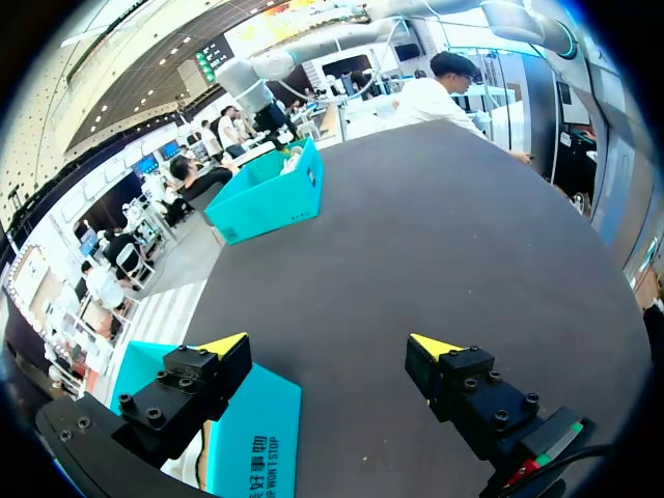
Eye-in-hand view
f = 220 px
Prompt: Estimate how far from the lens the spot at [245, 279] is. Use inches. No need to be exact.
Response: About 19 in.

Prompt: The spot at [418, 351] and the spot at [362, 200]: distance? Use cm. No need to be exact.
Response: About 48 cm.

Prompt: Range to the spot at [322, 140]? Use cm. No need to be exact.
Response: About 239 cm.

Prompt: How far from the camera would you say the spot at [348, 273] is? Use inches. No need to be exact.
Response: About 15 in.

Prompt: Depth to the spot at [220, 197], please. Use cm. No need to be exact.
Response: About 62 cm.

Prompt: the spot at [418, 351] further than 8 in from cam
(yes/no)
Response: No.

